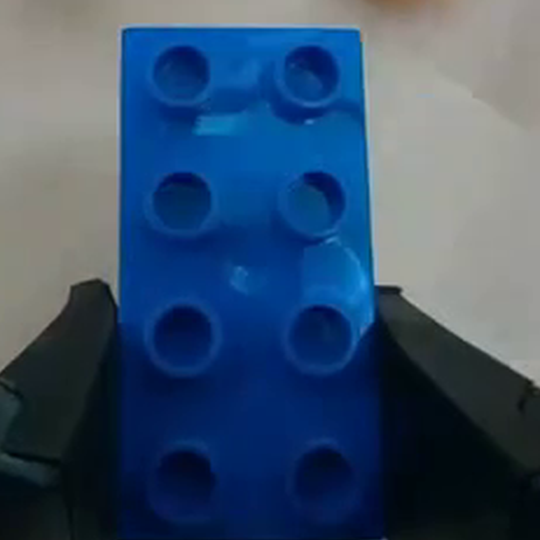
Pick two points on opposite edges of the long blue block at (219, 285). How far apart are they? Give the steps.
Physical span ~ 3.1 cm
Edges: (120, 285), (372, 285)
Span in the image = 372 - 120 = 252 px
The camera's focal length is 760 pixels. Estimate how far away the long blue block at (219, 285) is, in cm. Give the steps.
Depth = focal length * physical span / span in the image = 760 * 3.1 / 252 = 9.3 cm
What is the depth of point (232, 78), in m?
0.097
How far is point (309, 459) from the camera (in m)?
0.088
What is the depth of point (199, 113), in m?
0.096
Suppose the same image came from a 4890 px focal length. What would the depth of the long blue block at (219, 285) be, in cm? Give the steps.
Depth = focal length * physical span / span in the image = 4890 * 3.1 / 252 = 60.2 cm
